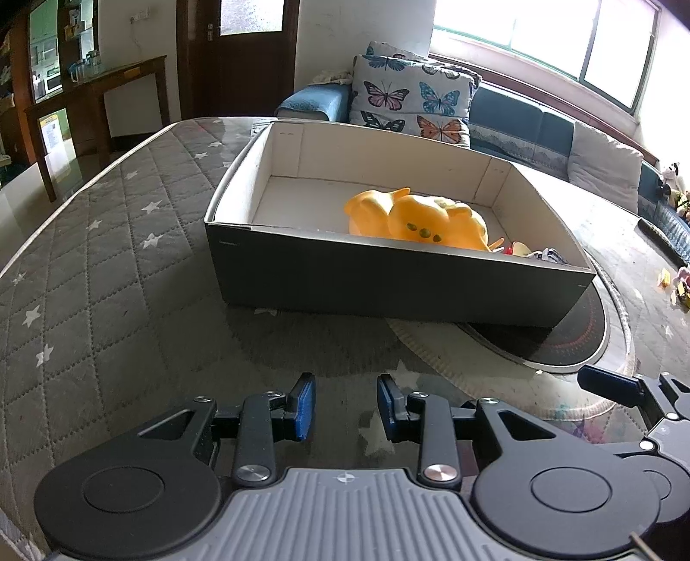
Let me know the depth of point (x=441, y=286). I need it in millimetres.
195 millimetres
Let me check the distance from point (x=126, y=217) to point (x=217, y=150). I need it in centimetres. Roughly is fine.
18 centimetres
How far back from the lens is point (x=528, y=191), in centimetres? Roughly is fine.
29 centimetres
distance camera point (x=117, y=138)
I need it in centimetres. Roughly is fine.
181 centimetres
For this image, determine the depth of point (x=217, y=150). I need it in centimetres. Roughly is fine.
40 centimetres
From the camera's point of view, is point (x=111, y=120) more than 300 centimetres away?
No
